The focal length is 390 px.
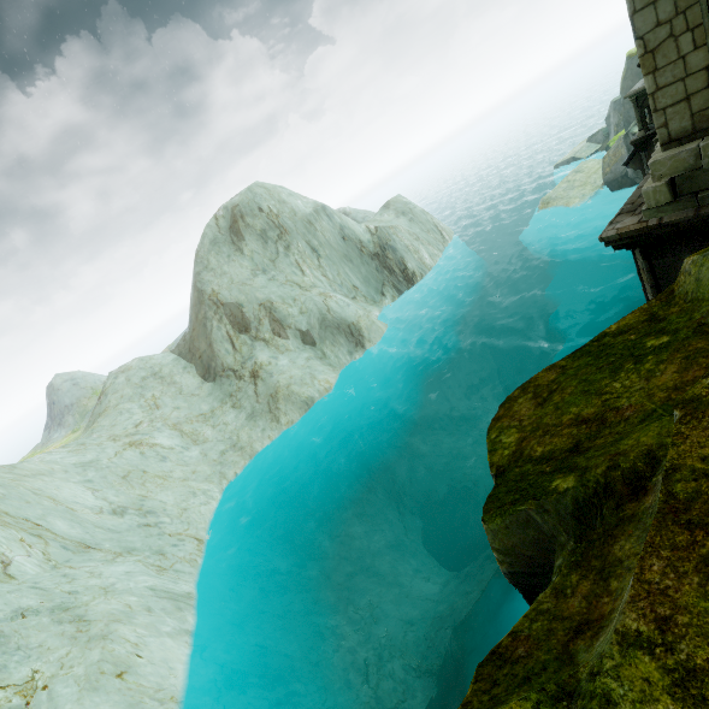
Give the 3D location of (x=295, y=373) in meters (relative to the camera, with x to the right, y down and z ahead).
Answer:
(-3.76, 1.22, 24.19)

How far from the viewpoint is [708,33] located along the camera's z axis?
627cm

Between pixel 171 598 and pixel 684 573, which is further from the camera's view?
pixel 171 598

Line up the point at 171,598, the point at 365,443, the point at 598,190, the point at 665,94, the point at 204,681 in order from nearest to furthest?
the point at 665,94
the point at 204,681
the point at 171,598
the point at 365,443
the point at 598,190

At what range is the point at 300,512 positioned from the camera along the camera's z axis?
2012 cm

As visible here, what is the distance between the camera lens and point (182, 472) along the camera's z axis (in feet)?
66.6

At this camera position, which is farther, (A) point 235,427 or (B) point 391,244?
(B) point 391,244

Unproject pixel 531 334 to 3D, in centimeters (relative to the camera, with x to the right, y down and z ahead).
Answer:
(1446, -166, 3210)

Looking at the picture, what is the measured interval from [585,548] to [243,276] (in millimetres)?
27765

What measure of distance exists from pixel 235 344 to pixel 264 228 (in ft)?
32.7

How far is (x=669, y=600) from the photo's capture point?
82.1 inches

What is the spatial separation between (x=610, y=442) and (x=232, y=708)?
1370 cm

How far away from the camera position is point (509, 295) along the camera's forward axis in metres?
36.7

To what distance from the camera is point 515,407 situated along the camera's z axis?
22.2 feet

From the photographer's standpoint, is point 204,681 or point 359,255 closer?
point 204,681

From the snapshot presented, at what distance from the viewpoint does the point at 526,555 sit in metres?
4.17

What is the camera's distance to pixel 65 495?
51.8ft

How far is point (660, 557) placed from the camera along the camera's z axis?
7.40 ft

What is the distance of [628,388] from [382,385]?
19722mm

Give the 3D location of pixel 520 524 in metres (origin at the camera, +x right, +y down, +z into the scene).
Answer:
(1.77, 1.82, 4.12)

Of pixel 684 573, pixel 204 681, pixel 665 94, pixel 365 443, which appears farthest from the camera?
pixel 365 443

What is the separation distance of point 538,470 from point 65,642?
13.9 m

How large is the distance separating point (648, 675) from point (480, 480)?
18.2m
